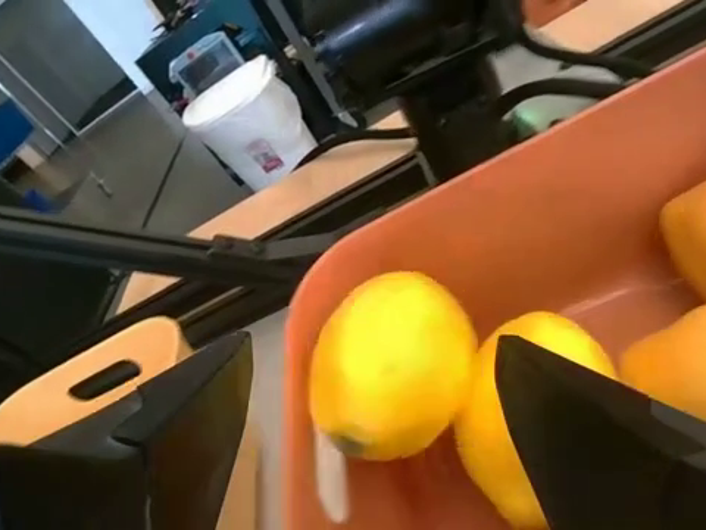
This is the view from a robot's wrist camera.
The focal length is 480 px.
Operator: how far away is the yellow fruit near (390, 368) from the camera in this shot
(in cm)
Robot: Around 14.0 centimeters.
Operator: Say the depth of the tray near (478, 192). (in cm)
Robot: Around 17.6 centimeters.
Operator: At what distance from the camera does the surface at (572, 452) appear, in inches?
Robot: Around 3.1 inches.
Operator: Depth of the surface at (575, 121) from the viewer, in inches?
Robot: Around 6.5 inches.
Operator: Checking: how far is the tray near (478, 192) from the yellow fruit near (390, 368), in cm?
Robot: Around 7.6 centimeters.
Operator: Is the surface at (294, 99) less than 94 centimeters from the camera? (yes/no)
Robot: No.
